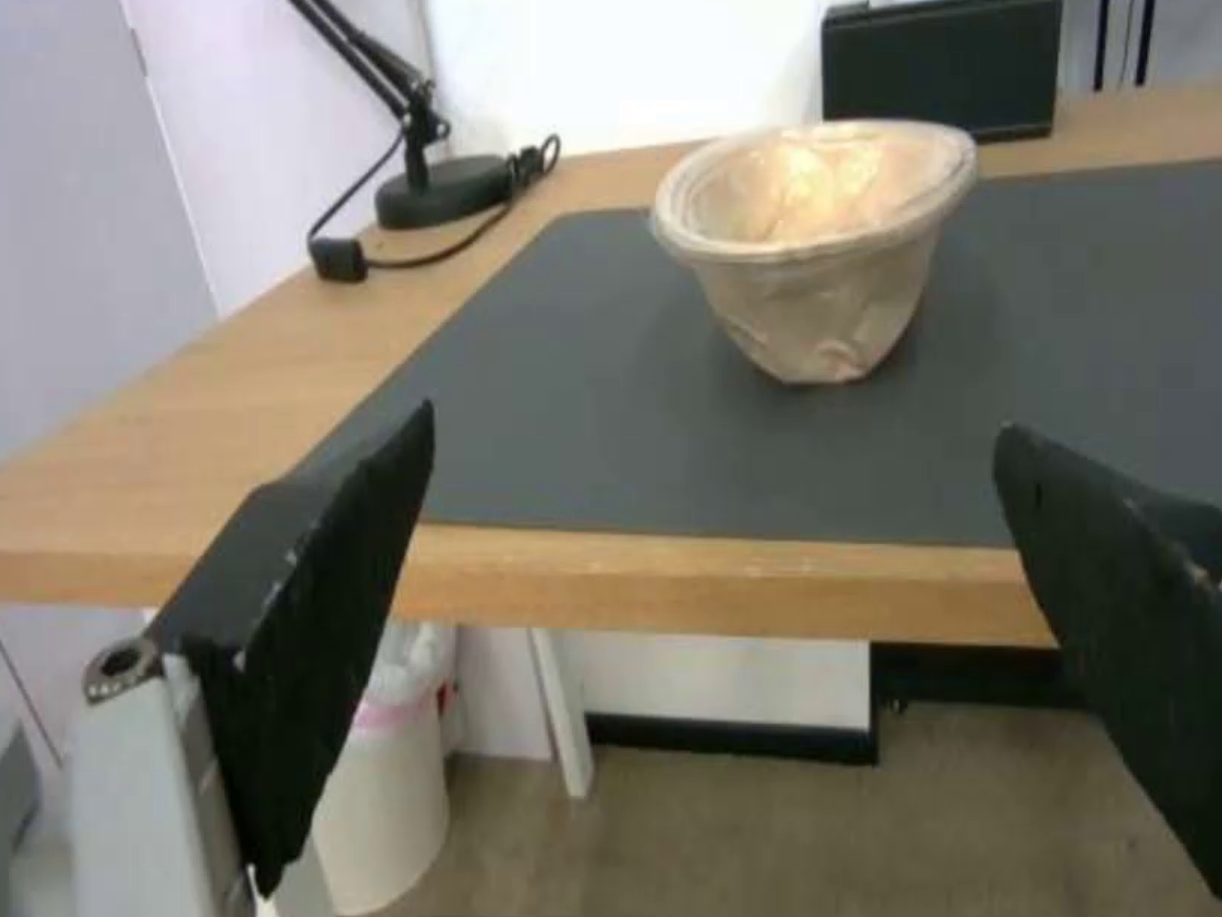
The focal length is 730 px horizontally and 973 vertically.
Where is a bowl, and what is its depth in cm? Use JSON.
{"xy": [813, 247], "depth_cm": 27.0}
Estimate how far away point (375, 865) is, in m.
1.138
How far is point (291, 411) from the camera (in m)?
0.429
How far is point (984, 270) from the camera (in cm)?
42.3
